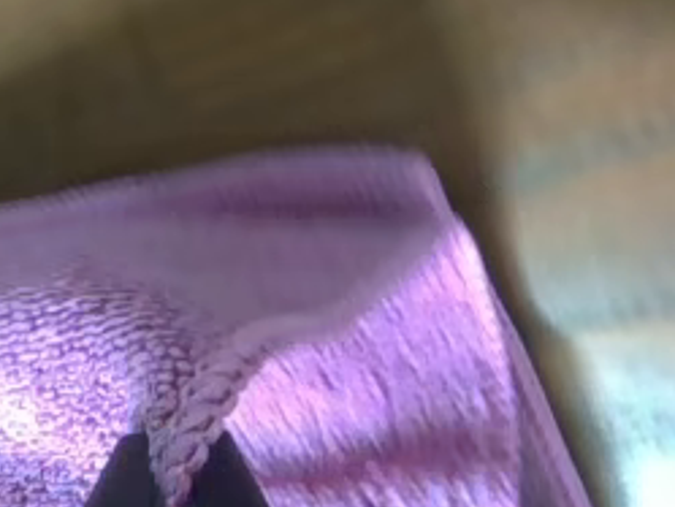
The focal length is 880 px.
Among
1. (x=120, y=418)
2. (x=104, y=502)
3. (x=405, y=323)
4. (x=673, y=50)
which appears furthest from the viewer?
(x=405, y=323)

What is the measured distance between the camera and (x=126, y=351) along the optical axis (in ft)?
0.38

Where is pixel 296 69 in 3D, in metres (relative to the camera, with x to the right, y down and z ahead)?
(-0.008, -0.034, 0.162)

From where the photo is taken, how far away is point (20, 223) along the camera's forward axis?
18.9 centimetres

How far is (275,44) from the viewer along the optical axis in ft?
0.53

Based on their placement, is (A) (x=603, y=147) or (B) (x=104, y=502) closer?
(B) (x=104, y=502)

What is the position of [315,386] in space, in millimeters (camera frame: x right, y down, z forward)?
(-5, 24, 167)

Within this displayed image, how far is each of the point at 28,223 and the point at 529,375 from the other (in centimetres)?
10.7

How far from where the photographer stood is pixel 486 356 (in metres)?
0.16

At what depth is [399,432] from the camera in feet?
0.54

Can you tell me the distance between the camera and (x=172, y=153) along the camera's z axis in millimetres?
176

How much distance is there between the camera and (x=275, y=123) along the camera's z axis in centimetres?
16.6

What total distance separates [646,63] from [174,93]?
84 mm

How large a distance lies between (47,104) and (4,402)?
7.6cm

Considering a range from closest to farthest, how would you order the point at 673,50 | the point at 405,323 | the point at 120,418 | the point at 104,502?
the point at 104,502
the point at 120,418
the point at 673,50
the point at 405,323

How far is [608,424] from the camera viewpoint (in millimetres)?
160

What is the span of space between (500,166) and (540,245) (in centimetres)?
1.5

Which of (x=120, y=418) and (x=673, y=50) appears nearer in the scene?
(x=120, y=418)

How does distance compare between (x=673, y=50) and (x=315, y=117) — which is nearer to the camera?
(x=673, y=50)

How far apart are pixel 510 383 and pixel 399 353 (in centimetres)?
1.9

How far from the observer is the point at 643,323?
0.15 m

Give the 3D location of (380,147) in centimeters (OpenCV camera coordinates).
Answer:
(0.7, -1.9, 16.0)

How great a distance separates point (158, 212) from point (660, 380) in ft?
0.31
